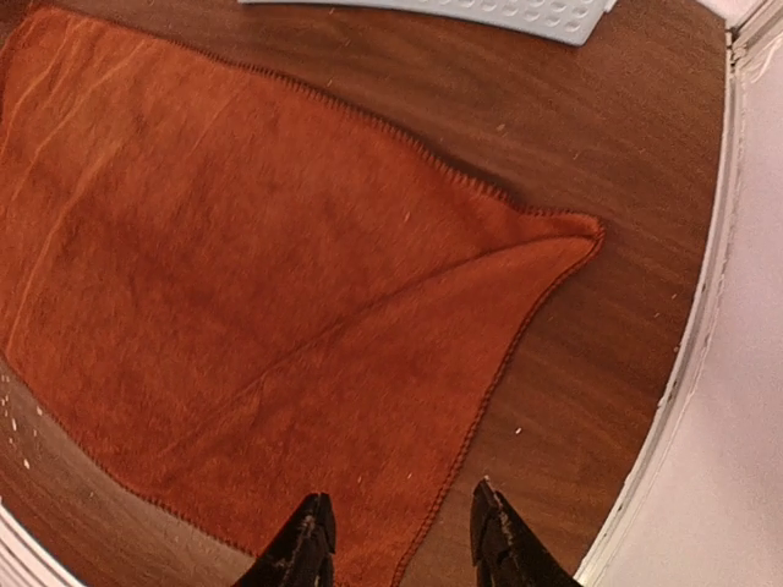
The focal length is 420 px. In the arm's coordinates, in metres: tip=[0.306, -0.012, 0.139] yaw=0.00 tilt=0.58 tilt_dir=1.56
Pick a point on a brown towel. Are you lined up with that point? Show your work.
Brown towel: pixel (264, 306)
Going straight down, the gripper lands at: (402, 430)
Gap right in the picture ≈ -0.077 m
Gap up in the picture ≈ 0.070 m
Picture right, in the arm's axes = (cos(yaw), sin(yaw)) = (cos(0.00), sin(0.00)) = (1.000, 0.000)
Picture up, in the arm's axes = (-sin(yaw), cos(yaw)) = (0.000, 1.000)
Move = gap right × picture right + gap up × picture up = -0.077 × (1.000, 0.000) + 0.070 × (0.000, 1.000) = (-0.077, 0.070) m
Target = tip + move = (0.306, -0.012) + (-0.077, 0.070) = (0.229, 0.058) m
Distance to move = √((-0.077)² + 0.070²) = 0.104 m
Lined up (within 0.02 m)? 0.104 ≥ 0.02, so no
